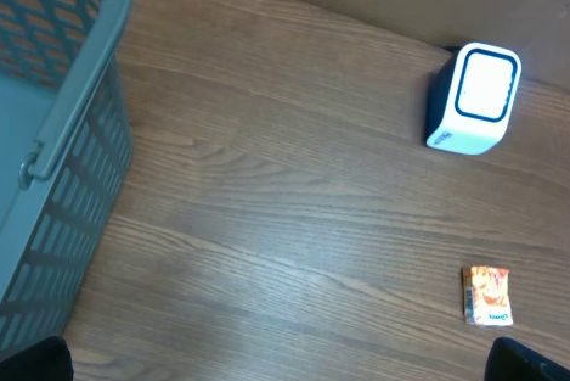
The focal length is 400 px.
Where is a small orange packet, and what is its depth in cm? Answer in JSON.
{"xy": [484, 279], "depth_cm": 51.0}
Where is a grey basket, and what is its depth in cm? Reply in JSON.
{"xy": [6, 138], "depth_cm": 47.3}
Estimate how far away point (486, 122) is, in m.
0.510
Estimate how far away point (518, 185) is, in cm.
57.5
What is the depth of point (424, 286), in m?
0.527
